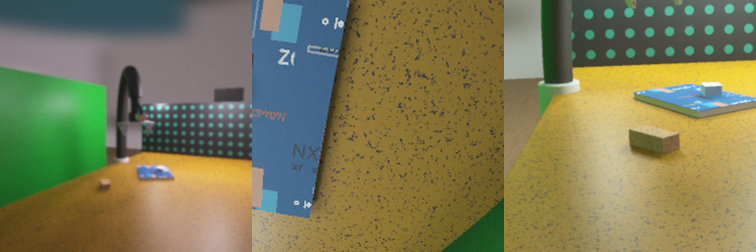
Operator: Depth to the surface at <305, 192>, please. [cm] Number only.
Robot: 27.5
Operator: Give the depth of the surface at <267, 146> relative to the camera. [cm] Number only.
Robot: 25.4
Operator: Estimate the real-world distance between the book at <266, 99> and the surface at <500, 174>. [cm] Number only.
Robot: 25.1
